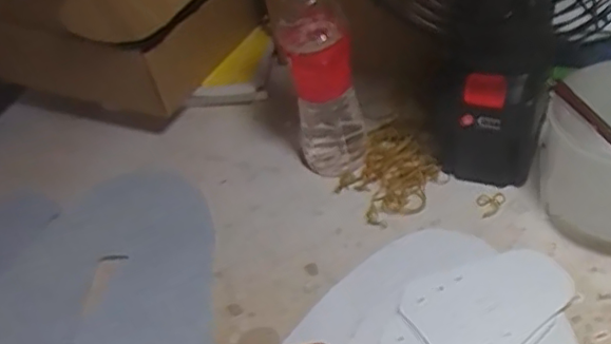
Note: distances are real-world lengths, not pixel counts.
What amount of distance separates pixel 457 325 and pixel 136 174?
0.345 m

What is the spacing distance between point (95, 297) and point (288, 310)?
0.159 meters

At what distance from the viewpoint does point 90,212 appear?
0.598m

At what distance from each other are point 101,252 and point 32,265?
0.182 feet

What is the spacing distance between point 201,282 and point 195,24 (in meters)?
0.320

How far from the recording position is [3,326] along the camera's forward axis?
0.515 metres

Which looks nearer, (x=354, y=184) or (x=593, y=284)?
(x=593, y=284)

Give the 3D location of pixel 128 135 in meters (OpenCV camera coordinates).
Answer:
(-0.175, -0.035, 0.683)

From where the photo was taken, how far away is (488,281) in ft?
1.464

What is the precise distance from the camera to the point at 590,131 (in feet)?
1.451

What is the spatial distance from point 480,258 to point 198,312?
0.214m

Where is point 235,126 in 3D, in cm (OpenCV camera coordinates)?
(-6.7, -4.5, 66.5)

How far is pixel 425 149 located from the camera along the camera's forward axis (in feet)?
1.849

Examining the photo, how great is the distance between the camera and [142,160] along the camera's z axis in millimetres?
643

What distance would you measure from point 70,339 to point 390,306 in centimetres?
23.8

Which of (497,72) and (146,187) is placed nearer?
(497,72)

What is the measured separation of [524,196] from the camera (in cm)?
51.4

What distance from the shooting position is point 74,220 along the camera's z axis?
0.593 metres

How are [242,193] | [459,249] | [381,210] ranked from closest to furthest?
1. [459,249]
2. [381,210]
3. [242,193]

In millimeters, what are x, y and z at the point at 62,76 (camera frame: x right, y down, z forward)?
(-225, -88, 655)

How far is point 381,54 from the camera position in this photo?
647 mm

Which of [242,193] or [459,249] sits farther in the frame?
[242,193]

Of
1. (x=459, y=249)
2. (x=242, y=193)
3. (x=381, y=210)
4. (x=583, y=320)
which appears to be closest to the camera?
(x=583, y=320)
